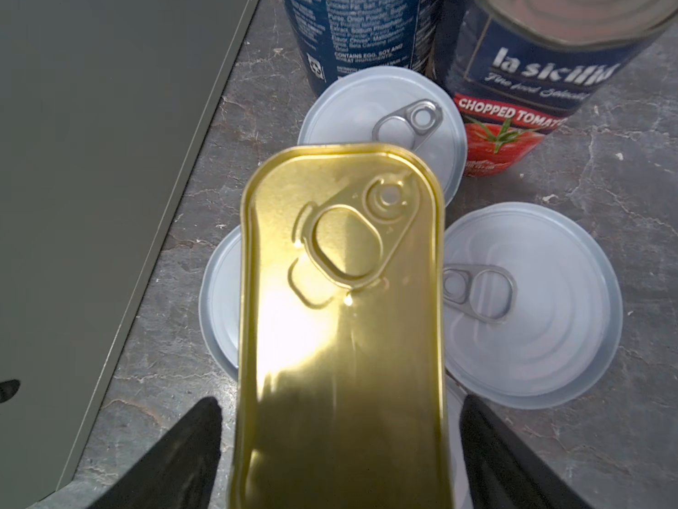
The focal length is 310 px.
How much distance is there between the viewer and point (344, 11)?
0.120 m

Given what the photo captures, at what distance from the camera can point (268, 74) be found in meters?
0.214

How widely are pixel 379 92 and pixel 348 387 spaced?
11.8 cm

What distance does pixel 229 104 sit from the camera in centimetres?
21.6

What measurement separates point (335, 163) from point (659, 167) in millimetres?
210

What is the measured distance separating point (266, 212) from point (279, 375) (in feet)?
0.136

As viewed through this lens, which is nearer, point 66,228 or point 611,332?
point 611,332

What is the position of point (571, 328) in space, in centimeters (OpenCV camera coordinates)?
(9.1, 2.7, 12.0)

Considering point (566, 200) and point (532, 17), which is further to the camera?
point (566, 200)

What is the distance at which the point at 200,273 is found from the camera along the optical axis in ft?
0.675

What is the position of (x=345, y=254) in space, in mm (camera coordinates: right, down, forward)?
(2, 0, 83)

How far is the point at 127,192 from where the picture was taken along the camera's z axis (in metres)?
0.172

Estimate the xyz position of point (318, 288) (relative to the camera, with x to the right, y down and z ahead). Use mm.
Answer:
(-6, 8, 83)

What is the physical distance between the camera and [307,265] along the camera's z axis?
3.31 inches

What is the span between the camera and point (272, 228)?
87 millimetres

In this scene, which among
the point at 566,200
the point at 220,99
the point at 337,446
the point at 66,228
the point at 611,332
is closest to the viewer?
the point at 337,446

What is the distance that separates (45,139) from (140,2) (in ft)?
0.247

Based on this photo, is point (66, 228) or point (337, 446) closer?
point (337, 446)

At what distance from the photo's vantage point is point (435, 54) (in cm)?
13.8

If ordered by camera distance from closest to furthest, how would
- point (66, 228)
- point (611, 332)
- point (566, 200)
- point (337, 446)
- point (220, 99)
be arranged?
point (337, 446) → point (611, 332) → point (66, 228) → point (566, 200) → point (220, 99)

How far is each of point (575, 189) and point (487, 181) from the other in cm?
5.0

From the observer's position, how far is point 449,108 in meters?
0.133

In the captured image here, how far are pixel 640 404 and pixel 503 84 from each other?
175mm
